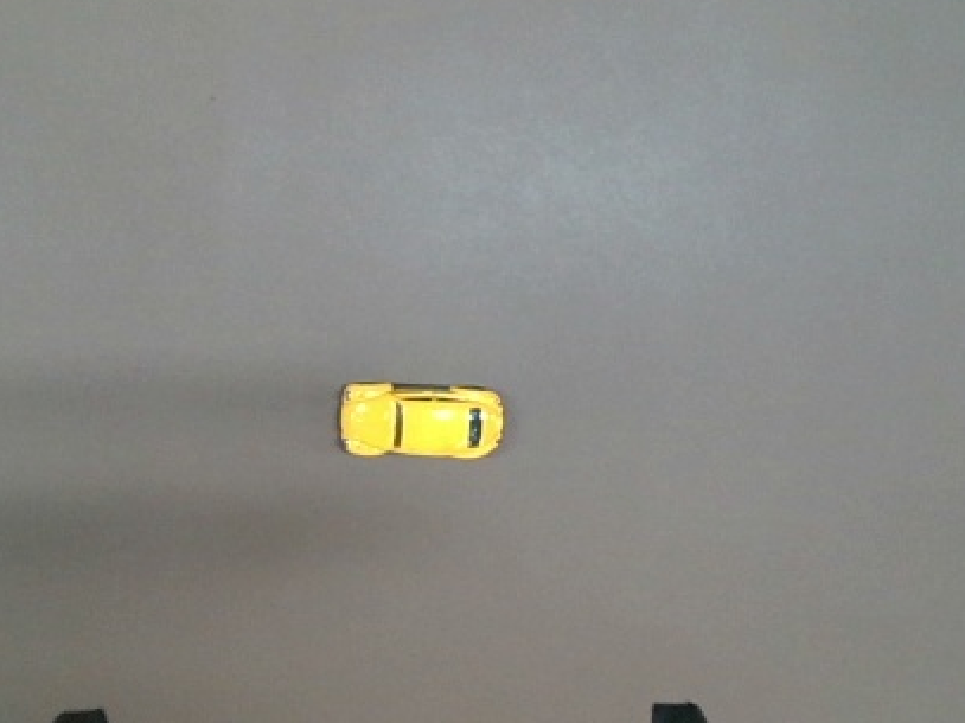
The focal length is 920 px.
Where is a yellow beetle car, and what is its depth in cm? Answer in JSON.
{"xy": [454, 423], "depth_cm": 59.4}
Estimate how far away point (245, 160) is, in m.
0.59
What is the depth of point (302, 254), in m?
0.60
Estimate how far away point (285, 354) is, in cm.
61.3
